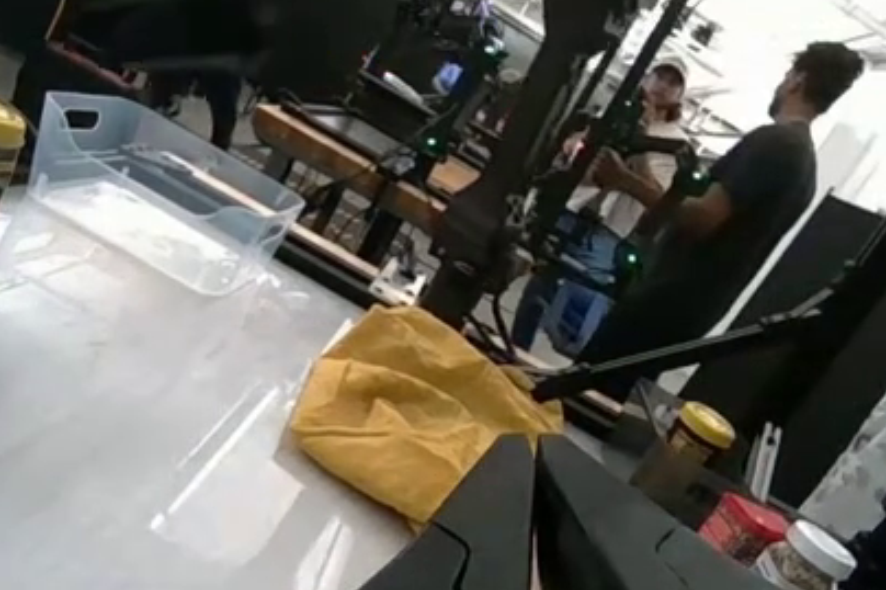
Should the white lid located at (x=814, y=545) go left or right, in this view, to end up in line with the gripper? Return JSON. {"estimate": "left"}
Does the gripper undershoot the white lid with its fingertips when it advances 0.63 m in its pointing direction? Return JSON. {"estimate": false}
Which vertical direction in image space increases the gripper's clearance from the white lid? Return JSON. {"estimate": "up"}
